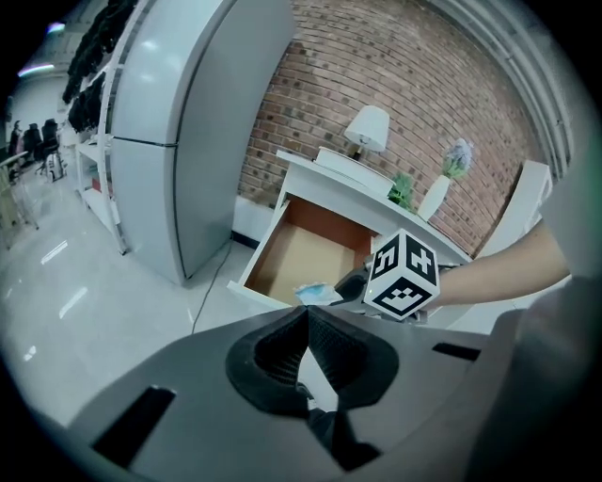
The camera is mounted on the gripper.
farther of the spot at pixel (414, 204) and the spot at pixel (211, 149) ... spot at pixel (414, 204)
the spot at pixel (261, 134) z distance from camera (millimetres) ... 733
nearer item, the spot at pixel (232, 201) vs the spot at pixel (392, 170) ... spot at pixel (392, 170)
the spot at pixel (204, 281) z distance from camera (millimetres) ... 707
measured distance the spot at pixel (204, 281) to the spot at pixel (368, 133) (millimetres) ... 1123
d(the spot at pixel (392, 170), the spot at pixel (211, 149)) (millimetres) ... 973
